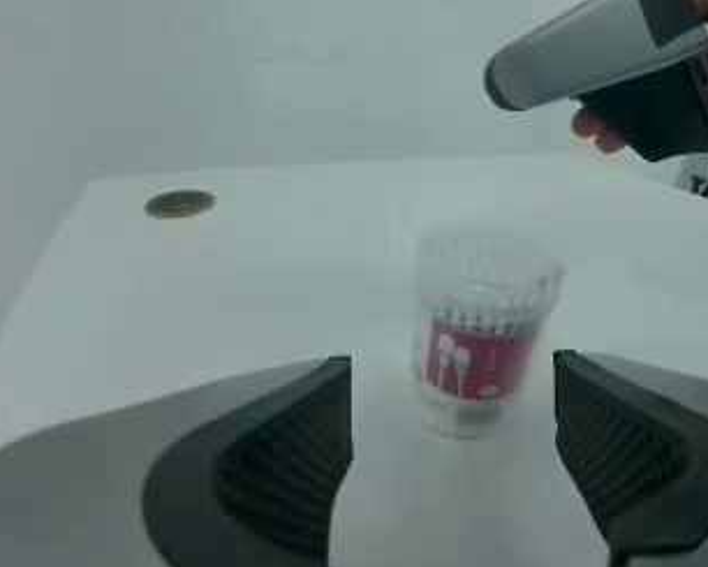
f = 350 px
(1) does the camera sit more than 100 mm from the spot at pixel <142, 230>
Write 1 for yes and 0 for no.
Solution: 1
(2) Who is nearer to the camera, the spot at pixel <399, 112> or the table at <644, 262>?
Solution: The table at <644, 262>, it seems.
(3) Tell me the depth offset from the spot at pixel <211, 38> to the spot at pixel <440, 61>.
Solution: By about 142 mm.
